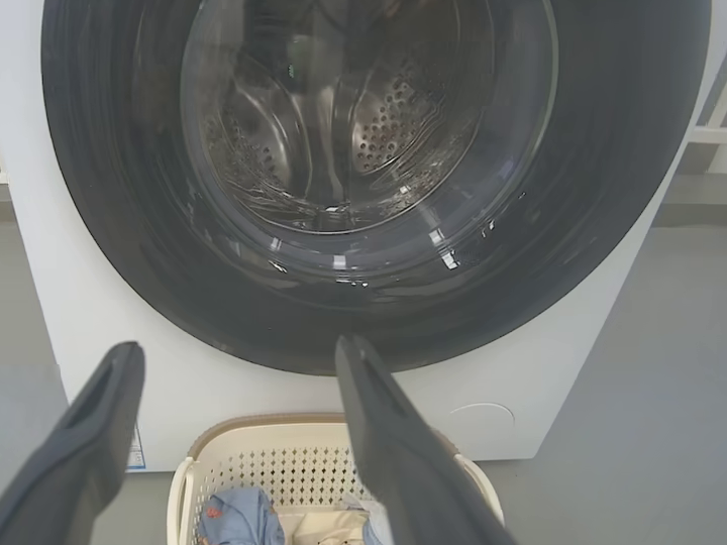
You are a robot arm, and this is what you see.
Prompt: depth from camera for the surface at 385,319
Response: I'd estimate 0.472 m.

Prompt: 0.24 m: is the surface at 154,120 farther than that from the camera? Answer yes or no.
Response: yes

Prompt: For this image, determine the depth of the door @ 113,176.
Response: About 0.347 m from the camera.

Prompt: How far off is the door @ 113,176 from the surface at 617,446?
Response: Estimated: 0.740 m.

